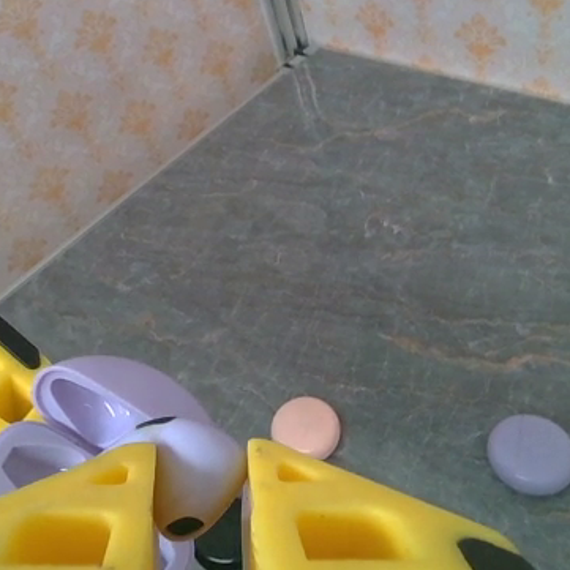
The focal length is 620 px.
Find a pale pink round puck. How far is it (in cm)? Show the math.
Location: (303, 425)
Edges: (276, 411), (338, 438)
Size in the image = √((338 - 276)² + (438 - 411)²) = 68 px
Actual size ≈ 4.8 cm
Depth = focal length · actual size / size in the image = 620 · 4.8 / 68 = 43.8 cm
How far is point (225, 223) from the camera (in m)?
0.65
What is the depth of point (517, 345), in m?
0.44
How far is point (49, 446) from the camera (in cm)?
12.8
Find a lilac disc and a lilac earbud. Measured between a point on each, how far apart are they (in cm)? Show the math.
Lilac disc: at (532, 453), depth ≈ 37.1 cm
Lilac earbud: at (199, 461), depth ≈ 8.8 cm
Difference across the image ≈ 22.3 cm
Depth difference = 37.1 - 8.8 = 28.3 cm
Total distance = √(difference across the image² + depth difference²) = √(22.3² + 28.3²) = 36.0 cm
